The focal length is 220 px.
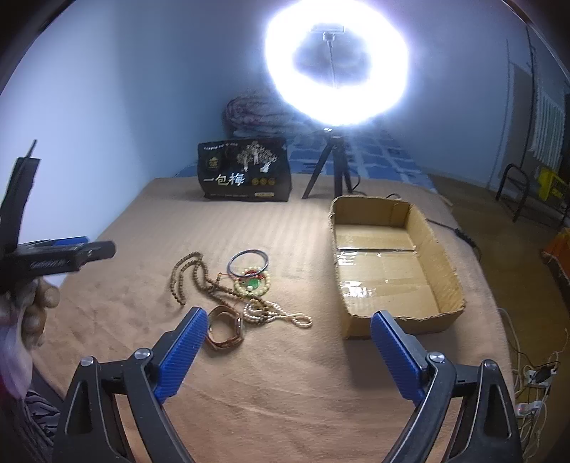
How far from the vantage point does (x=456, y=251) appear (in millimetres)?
365

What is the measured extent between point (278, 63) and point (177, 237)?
0.422m

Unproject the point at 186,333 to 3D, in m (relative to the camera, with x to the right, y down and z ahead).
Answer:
(-0.044, 0.038, 0.083)

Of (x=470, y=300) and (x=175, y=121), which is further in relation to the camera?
(x=175, y=121)

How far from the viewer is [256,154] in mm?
479

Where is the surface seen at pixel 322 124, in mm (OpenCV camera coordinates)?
(72, -254, 397)

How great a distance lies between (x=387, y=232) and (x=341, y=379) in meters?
0.298

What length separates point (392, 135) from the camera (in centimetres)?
118.8

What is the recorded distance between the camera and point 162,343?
0.074 m

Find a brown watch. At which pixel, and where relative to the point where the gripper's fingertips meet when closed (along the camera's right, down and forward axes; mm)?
(224,328), offset (-87, 77, 153)

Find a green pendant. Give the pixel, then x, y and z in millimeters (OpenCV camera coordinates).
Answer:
(252, 284), at (-55, 58, 339)

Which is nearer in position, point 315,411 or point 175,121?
point 315,411

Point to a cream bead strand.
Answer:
(281,315)

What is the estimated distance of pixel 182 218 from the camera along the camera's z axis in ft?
1.636

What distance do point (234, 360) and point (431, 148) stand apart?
6.342 feet

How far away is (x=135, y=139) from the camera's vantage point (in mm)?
565

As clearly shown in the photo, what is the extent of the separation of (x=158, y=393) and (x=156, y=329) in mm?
284

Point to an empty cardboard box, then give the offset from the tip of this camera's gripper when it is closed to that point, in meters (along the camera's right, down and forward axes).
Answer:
(388, 263), offset (0.172, -0.009, 0.218)

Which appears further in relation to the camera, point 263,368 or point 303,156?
point 303,156

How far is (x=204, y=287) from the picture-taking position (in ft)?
1.101

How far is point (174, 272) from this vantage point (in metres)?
0.363
